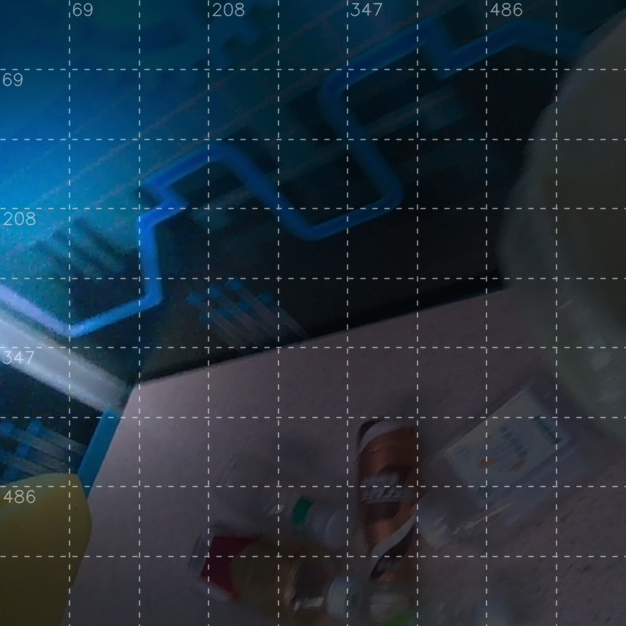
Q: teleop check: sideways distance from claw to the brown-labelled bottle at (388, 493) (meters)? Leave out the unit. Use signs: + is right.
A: +0.032
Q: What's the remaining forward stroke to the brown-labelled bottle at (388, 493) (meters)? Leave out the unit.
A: 0.277
